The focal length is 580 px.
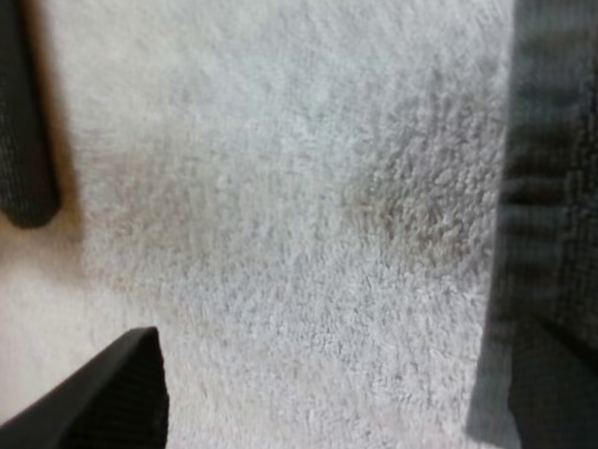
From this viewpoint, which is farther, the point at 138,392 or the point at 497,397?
the point at 497,397

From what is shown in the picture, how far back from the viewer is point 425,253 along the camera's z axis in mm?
170

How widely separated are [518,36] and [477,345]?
0.275ft

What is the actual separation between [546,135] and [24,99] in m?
0.227

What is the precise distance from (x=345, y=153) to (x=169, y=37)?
86 mm

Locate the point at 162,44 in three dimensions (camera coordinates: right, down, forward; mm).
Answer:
(-51, -67, 220)

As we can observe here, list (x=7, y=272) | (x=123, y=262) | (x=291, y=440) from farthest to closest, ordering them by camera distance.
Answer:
(x=7, y=272), (x=123, y=262), (x=291, y=440)

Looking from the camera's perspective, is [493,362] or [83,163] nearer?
[493,362]

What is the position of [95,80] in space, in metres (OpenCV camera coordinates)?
(-0.087, -0.062, 0.254)

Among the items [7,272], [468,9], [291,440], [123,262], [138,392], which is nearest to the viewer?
[138,392]

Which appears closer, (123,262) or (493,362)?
(493,362)

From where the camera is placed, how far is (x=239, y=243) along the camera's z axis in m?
0.221

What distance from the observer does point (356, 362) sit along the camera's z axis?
19.8cm

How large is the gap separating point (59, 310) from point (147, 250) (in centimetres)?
10.4

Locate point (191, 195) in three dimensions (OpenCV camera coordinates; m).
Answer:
(-0.043, -0.012, 0.233)

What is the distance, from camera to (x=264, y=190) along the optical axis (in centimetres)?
20.6

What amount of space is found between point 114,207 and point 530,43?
0.641 ft

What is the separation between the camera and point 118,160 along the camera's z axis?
0.259 metres

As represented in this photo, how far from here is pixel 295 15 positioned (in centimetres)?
17.8

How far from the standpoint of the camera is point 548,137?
0.452 feet

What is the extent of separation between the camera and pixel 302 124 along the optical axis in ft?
0.614

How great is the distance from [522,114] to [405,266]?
0.186 ft

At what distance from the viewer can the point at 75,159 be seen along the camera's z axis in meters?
0.281
